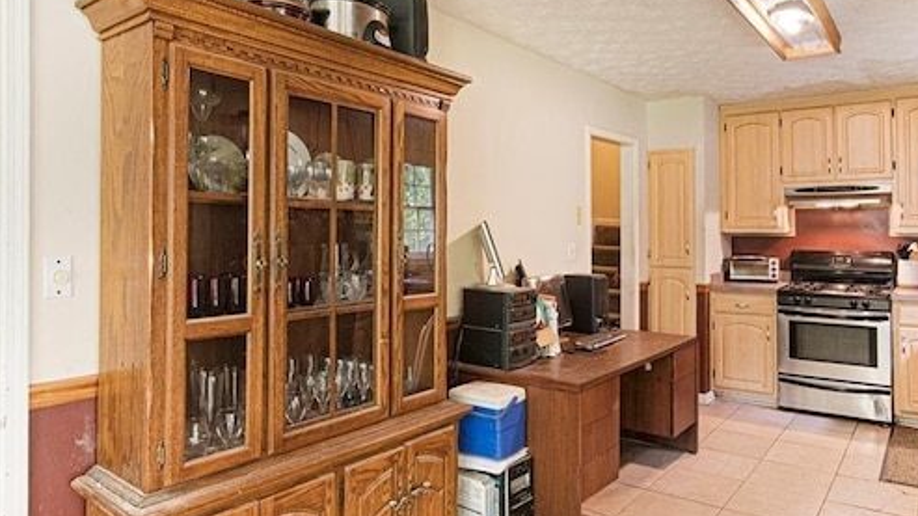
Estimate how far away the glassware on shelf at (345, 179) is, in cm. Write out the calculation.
Edge pixels: (345, 159), (344, 200)
Physical size ≈ 15.5 cm
Size in pixels = √((345 − 344)² + (200 − 159)²) = 41 px
Focal length ≈ 630 px
Depth = focal length × physical size ÷ size in pixels = 630 × 15.5 ÷ 41 = 238.2 cm
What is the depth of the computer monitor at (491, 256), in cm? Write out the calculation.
Edge pixels: (486, 220), (498, 284)
Physical size ≈ 34.0 cm
Size in pixels = √((498 − 486)² + (284 − 220)²) = 65 px
Depth = focal length × physical size ÷ size in pixels = 630 × 34.0 ÷ 65 = 329.5 cm
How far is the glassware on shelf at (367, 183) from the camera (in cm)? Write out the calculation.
Edge pixels: (366, 161), (365, 201)
Physical size ≈ 15.2 cm
Size in pixels = √((366 − 365)² + (201 − 161)²) = 40 px
Depth = focal length × physical size ÷ size in pixels = 630 × 15.2 ÷ 40 = 239.4 cm
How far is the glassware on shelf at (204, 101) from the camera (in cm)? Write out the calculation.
Edge pixels: (200, 84), (200, 122)
Physical size ≈ 11.5 cm
Size in pixels = 122 − 84 = 38 px
Depth = focal length × physical size ÷ size in pixels = 630 × 11.5 ÷ 38 = 190.7 cm
